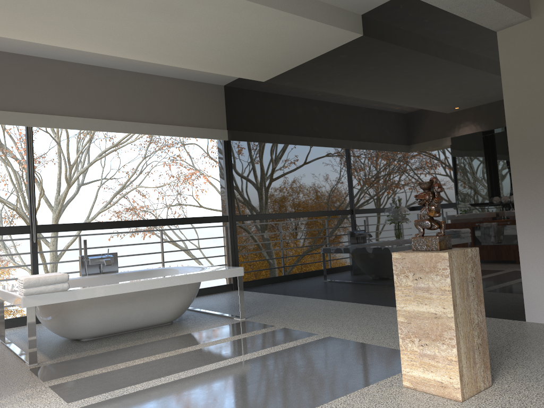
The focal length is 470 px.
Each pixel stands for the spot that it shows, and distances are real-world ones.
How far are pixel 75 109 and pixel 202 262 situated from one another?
3736 millimetres

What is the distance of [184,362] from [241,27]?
305 cm

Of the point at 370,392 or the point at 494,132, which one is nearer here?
the point at 370,392

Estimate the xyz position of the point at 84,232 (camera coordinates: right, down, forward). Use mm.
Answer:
(-2777, 499, 6987)

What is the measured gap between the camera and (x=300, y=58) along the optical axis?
17.8 feet

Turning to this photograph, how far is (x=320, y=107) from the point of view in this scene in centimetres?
539

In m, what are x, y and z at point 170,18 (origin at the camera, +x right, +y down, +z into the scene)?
(-0.90, -1.61, 4.18)

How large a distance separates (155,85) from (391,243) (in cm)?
373

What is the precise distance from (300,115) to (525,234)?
2879 millimetres

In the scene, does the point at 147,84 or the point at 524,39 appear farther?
the point at 147,84

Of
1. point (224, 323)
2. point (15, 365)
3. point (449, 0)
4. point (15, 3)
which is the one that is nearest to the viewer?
point (449, 0)

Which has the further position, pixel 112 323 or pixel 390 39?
pixel 390 39

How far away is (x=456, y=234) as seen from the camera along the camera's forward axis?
162 inches

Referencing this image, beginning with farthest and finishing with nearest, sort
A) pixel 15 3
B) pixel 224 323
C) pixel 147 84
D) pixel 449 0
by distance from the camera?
pixel 147 84 > pixel 224 323 > pixel 15 3 > pixel 449 0

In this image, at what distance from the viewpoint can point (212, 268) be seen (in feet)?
15.4

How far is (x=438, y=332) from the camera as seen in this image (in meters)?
2.28

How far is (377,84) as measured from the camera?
4746 mm

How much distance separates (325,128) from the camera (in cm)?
533

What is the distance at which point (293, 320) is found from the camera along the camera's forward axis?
14.3 feet

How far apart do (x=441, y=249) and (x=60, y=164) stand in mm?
18403

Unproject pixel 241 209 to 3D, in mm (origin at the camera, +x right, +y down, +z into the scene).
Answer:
(-424, 138, 6653)

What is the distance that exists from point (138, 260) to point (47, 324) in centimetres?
351

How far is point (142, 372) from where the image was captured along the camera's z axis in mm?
3048
